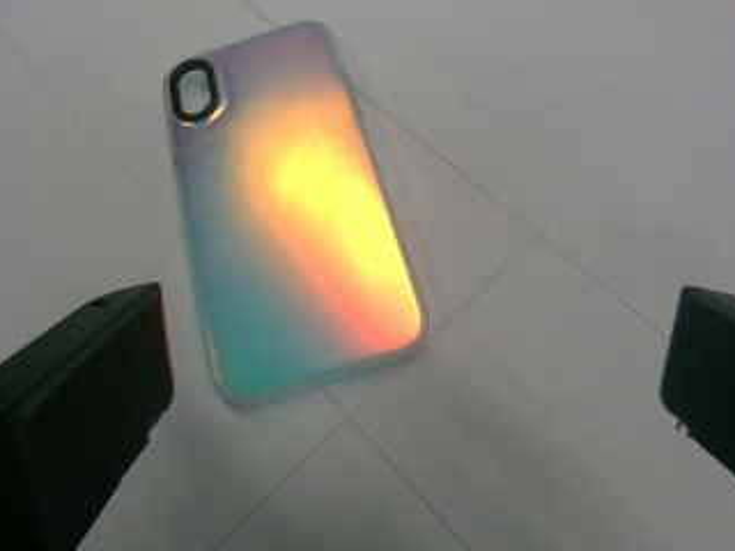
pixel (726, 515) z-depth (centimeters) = 14.4
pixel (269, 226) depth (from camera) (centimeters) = 18.1
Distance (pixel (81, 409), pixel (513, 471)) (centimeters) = 12.8
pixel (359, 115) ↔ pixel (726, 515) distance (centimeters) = 18.0
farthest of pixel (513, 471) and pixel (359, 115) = pixel (359, 115)
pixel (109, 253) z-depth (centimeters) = 19.2
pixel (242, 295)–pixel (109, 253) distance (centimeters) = 6.0
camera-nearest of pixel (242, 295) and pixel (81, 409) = pixel (81, 409)
